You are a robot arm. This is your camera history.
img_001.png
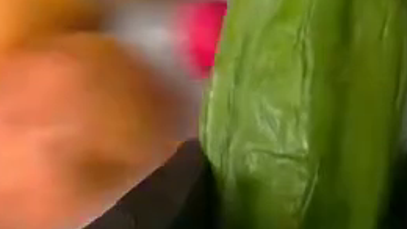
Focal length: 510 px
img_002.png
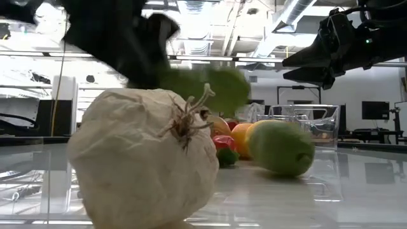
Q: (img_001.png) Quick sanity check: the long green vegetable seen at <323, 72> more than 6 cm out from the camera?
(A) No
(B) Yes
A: B
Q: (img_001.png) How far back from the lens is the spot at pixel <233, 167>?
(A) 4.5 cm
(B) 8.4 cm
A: B
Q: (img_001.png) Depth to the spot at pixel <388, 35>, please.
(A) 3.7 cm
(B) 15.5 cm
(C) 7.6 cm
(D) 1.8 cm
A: C
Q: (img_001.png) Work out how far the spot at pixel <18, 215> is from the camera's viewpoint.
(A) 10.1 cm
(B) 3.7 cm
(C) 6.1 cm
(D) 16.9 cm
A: D
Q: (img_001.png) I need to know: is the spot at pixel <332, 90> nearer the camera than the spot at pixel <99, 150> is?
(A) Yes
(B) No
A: A
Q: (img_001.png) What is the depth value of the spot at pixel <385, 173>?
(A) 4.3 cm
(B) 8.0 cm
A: B
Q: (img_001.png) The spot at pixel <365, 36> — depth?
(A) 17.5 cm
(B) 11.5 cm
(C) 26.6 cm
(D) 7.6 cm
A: D
